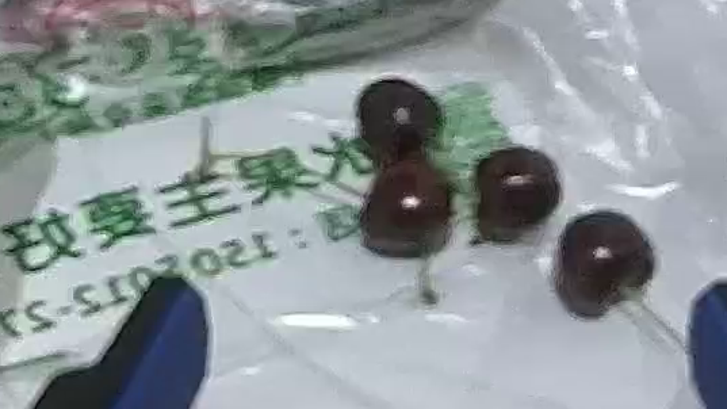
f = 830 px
viewer distance to the dark cherry @ <600, 260> (inches) = 9
the dark cherry @ <600, 260> est. width (inches) = 1
